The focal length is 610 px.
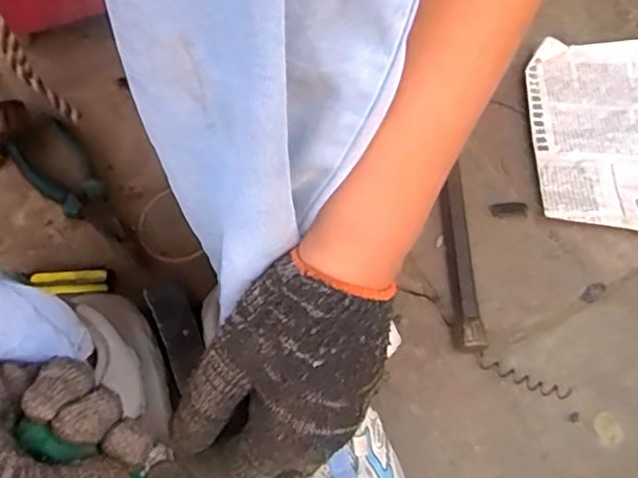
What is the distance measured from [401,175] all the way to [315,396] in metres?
0.103

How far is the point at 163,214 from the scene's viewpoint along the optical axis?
54.0 centimetres

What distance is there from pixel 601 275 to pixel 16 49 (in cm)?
43.8

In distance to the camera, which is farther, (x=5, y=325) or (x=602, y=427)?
(x=602, y=427)

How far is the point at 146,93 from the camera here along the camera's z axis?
0.784ft

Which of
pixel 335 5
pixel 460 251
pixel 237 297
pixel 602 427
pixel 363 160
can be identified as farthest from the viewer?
pixel 460 251

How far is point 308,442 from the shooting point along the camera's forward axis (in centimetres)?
26.7

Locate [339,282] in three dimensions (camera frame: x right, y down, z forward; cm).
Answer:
(0.9, 1.9, 26.7)

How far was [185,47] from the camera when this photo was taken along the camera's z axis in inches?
8.36

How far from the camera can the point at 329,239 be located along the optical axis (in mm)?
268

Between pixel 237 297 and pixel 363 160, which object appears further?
pixel 237 297

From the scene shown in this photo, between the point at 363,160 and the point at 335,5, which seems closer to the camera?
the point at 335,5

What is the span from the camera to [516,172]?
538 millimetres

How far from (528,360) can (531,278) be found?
0.068 metres

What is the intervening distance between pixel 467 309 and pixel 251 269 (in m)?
0.245

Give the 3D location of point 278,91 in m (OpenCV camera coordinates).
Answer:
(-0.013, -0.049, 0.202)

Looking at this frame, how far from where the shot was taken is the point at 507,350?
472 millimetres

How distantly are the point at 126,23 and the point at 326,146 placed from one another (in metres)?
0.089

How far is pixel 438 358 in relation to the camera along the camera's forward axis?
1.558ft

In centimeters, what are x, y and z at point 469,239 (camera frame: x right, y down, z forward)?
(12.6, 0.0, 50.6)

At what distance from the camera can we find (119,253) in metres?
0.511

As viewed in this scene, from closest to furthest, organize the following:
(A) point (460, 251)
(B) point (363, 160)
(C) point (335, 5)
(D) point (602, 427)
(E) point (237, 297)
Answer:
(C) point (335, 5), (B) point (363, 160), (E) point (237, 297), (D) point (602, 427), (A) point (460, 251)

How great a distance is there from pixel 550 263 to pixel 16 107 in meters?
0.476
